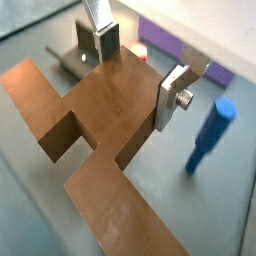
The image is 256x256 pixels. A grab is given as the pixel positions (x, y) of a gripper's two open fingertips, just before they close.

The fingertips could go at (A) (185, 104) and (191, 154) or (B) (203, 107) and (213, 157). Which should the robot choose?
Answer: B

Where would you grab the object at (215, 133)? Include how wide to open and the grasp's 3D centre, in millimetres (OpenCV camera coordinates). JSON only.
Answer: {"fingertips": [[194, 116], [229, 146]], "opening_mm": 45, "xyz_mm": [102, 3, 184]}

